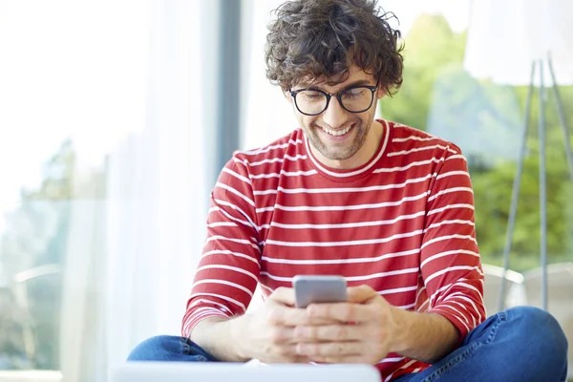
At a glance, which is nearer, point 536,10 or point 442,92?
point 536,10

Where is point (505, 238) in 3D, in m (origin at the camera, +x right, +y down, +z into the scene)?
(0.89, 0.19, 3.20)

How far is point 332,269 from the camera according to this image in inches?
65.5

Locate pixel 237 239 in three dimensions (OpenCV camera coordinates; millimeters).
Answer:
(-105, 103, 1677)

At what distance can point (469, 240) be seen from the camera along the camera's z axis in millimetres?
1604

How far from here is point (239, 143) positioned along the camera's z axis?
3.01 metres

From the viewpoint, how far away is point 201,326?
1498 mm

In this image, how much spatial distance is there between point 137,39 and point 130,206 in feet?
1.53

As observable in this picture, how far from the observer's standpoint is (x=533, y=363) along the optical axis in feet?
4.40

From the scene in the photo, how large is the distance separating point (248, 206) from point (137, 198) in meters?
0.60

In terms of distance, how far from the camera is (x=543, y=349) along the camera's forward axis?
134 cm

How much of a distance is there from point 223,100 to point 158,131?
666 millimetres

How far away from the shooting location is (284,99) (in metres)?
2.89

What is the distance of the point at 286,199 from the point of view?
172cm

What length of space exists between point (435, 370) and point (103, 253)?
995mm

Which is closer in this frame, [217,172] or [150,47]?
[150,47]

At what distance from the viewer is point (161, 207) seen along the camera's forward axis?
2.38m

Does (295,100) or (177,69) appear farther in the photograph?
(177,69)

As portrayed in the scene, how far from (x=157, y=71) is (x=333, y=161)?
2.69 ft

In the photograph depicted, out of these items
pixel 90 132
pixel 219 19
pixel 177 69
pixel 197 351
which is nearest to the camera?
pixel 197 351

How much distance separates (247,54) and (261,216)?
141 centimetres

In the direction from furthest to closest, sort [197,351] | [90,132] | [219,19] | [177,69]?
[219,19]
[177,69]
[90,132]
[197,351]

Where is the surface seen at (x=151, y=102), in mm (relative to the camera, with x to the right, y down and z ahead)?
(-392, -256, 2283)
